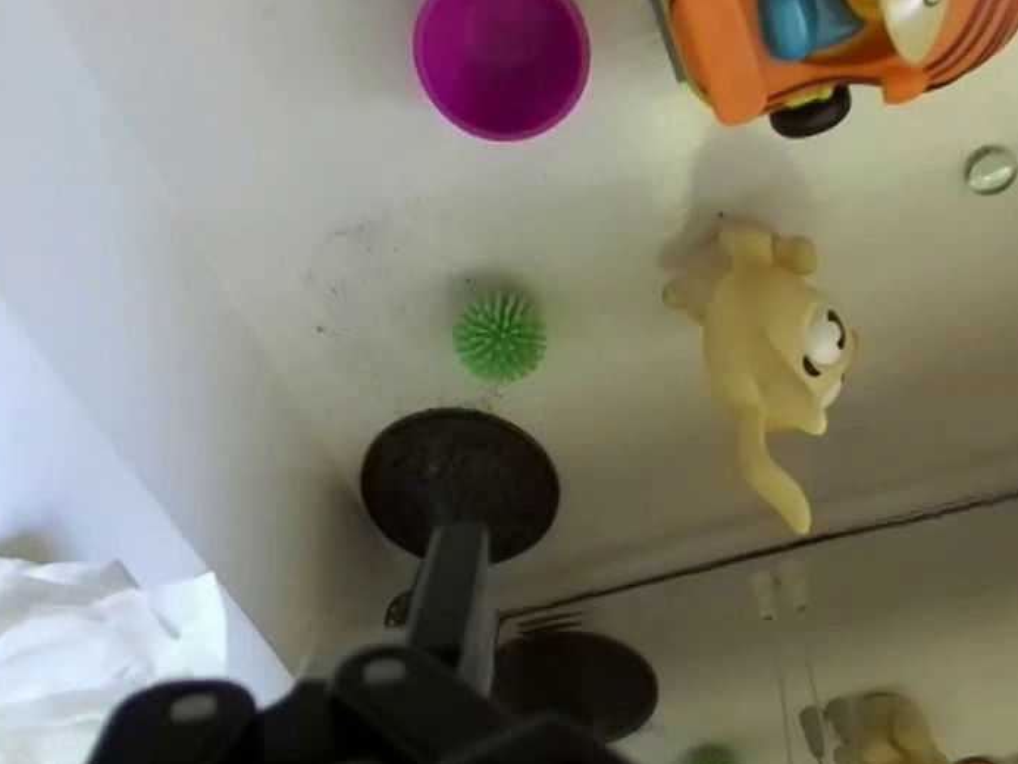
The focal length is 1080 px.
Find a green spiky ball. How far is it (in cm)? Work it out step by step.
Pixel: (501, 329)
Edge pixels: (459, 359), (540, 318)
Size in the image = √((540 - 459)² + (359 - 318)²) = 91 px
True size ≈ 3.7 cm
Distance from the camera = focal length · true size / size in the image = 1080 · 3.7 / 91 = 43.9 cm
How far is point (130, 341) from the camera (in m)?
0.37
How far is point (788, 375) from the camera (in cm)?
33.6
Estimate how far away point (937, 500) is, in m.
0.50
